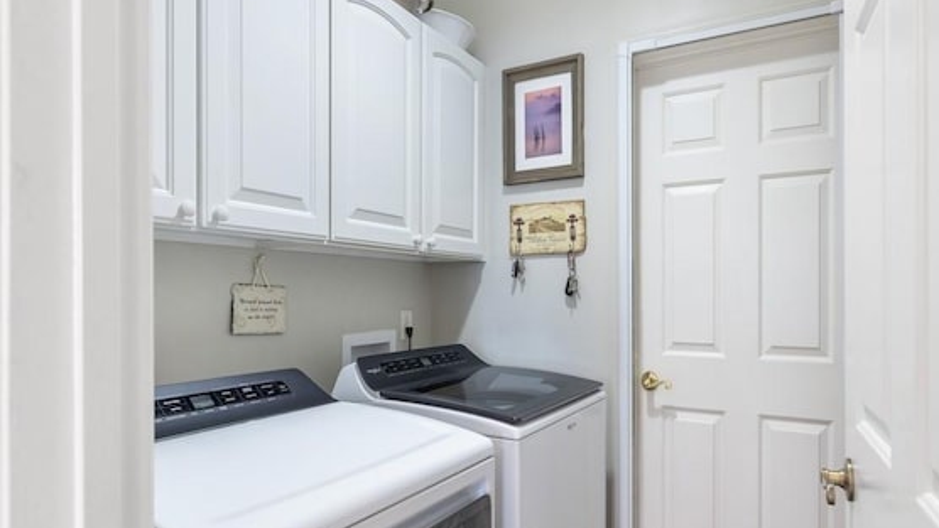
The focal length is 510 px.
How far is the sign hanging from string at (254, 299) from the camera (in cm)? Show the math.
Edges: (258, 253), (258, 335)
True span ≈ 25.1 cm
Apparent span = 335 - 253 = 82 px
Depth = focal length * true span / apparent span = 510 * 25.1 / 82 = 156.1 cm
